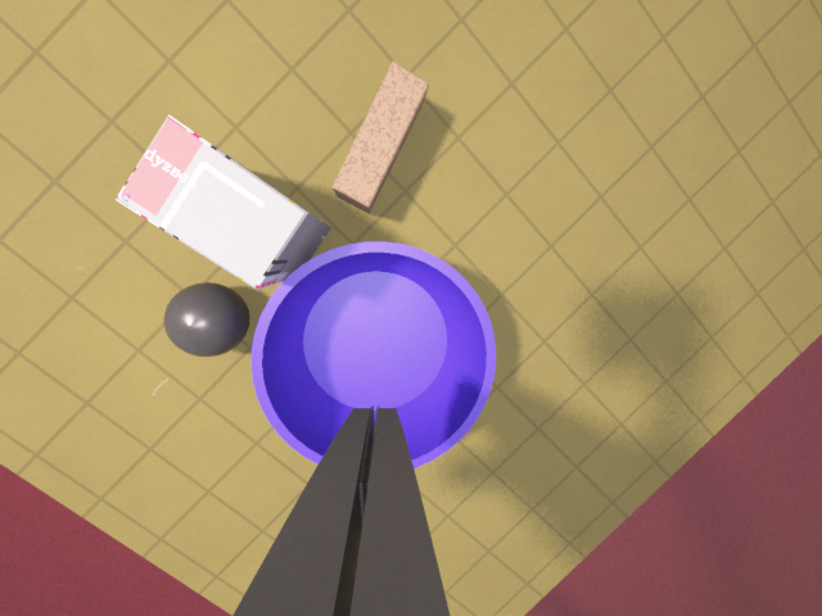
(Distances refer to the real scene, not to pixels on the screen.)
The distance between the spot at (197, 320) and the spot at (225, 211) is 6 cm.
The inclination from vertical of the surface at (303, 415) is 12°.
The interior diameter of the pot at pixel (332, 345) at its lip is 10 cm.
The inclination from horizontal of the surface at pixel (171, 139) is 0°.
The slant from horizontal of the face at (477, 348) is 83°.
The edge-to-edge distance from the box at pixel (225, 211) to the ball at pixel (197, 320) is 2 cm.
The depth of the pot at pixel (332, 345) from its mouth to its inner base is 4 cm.
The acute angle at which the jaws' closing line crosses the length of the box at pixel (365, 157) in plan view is 63°.
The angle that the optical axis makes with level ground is 79°.
